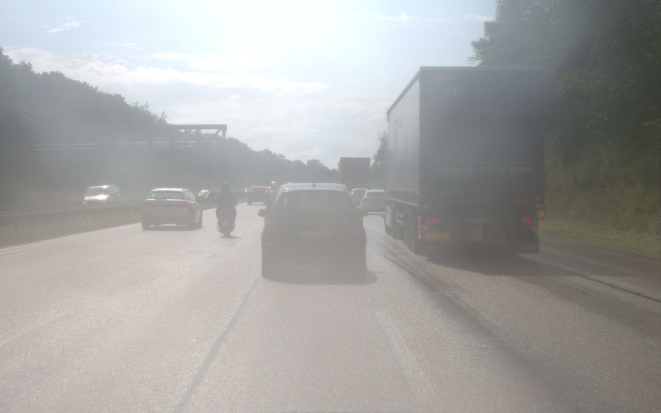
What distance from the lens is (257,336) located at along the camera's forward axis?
476 inches

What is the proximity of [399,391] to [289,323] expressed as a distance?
4452 millimetres

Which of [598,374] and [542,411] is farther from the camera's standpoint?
[598,374]

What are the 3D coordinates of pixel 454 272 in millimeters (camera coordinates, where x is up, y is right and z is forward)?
(-1251, 2272, 21285)

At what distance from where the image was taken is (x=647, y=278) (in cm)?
2017

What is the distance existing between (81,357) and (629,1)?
35.3m

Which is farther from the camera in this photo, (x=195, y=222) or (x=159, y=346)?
(x=195, y=222)

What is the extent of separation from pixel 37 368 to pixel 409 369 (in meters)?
3.10

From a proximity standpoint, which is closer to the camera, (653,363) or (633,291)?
(653,363)

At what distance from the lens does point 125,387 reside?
29.5ft

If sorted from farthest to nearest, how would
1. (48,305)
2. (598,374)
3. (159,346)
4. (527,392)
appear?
(48,305)
(159,346)
(598,374)
(527,392)

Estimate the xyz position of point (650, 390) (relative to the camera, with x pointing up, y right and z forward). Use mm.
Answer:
(-1415, 2433, 8906)

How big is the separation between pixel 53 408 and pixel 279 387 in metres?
1.76

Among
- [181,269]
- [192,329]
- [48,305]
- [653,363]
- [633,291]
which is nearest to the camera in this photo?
[653,363]

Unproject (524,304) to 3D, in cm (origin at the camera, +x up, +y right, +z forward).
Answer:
(-135, 260, 1567)

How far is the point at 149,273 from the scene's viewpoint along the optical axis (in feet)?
68.2

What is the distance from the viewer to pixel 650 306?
15438mm

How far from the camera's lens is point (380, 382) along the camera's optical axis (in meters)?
9.35

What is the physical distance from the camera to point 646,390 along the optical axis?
29.9ft

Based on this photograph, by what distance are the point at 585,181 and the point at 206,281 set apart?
41030mm

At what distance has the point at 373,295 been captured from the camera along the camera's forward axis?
1660cm

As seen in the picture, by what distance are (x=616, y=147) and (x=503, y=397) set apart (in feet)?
180

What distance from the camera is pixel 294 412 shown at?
813cm
